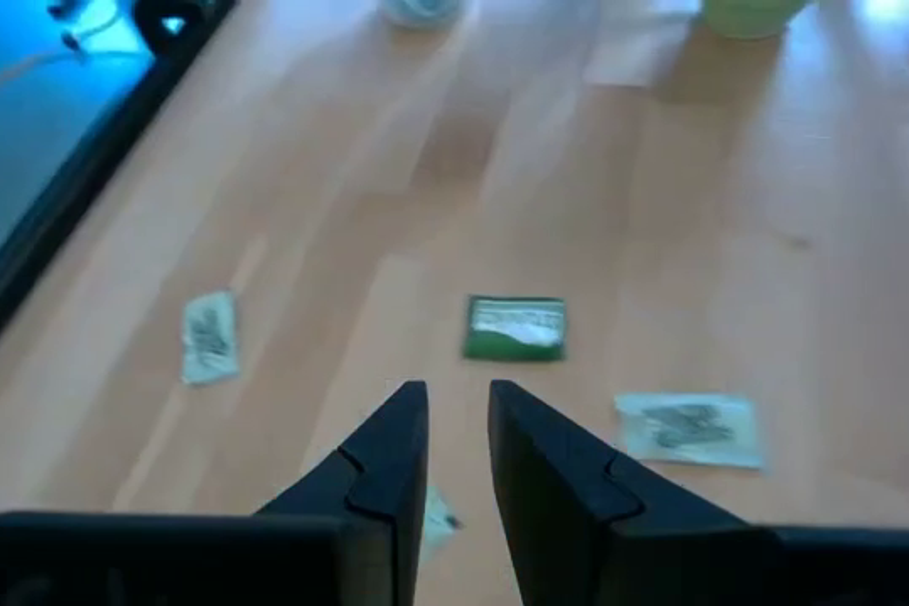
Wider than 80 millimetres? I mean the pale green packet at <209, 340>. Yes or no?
no
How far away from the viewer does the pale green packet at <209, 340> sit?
roughly 336 millimetres
